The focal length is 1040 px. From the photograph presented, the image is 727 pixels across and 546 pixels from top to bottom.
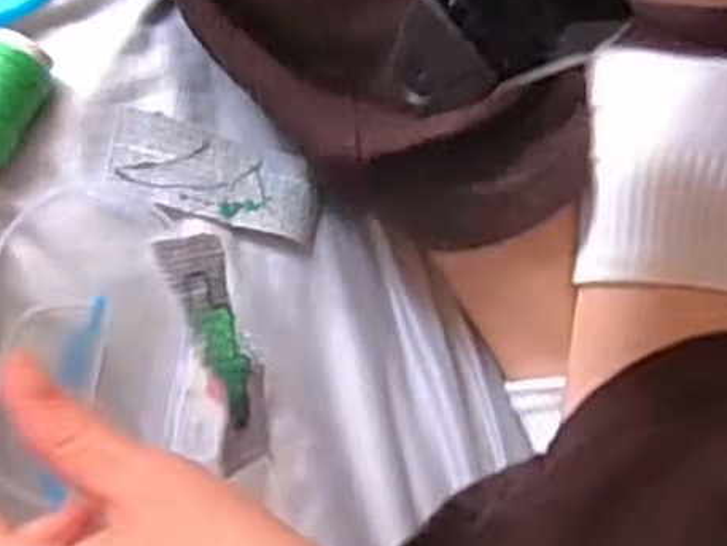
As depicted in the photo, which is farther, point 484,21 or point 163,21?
point 163,21

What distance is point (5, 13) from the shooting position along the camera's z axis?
1.311ft

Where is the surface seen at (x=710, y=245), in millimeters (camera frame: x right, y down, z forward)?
(114, -10, 371)

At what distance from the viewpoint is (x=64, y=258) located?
0.383 m

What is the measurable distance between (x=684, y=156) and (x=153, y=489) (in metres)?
0.228

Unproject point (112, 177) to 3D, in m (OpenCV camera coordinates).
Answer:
(-0.096, -0.036, 0.387)

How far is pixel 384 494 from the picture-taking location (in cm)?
39.1

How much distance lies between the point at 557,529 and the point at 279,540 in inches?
5.39

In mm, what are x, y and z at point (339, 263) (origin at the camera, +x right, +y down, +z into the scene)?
(-10, -4, 411)

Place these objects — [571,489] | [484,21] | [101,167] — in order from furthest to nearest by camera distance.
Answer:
[101,167] > [571,489] > [484,21]

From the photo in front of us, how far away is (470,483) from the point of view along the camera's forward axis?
1.328ft

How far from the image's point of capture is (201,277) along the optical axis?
360 millimetres

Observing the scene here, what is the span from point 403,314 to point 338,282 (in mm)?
29

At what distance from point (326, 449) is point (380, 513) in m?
0.030

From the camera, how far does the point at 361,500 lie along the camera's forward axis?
385 mm

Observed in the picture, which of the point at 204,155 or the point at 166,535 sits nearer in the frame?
the point at 166,535

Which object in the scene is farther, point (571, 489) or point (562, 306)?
point (562, 306)

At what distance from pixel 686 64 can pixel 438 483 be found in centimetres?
17.5

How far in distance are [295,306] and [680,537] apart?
6.02 inches

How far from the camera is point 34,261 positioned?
0.383 metres

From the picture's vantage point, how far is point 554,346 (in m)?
0.405

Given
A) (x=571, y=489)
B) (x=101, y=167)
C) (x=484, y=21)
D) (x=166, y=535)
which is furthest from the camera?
(x=101, y=167)

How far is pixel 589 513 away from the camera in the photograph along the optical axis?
0.339 metres
